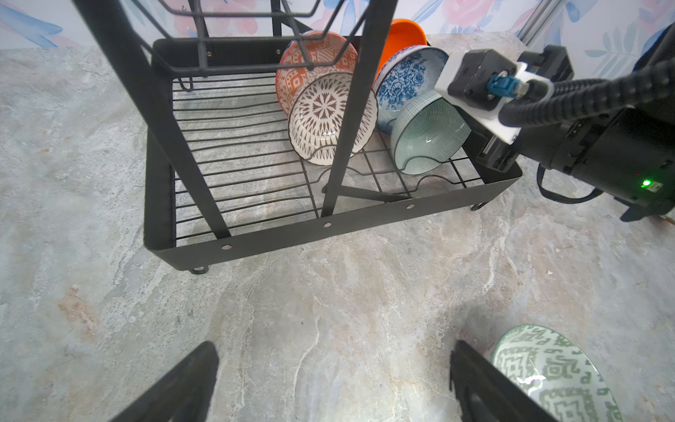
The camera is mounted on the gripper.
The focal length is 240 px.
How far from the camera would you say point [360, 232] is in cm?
I'd say 30.9cm.
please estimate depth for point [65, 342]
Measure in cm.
21.0cm or so.
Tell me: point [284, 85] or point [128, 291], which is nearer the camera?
Point [128, 291] is the nearer one.
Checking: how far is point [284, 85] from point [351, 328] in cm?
Approximately 27.7cm.
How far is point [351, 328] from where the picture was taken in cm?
25.5cm.
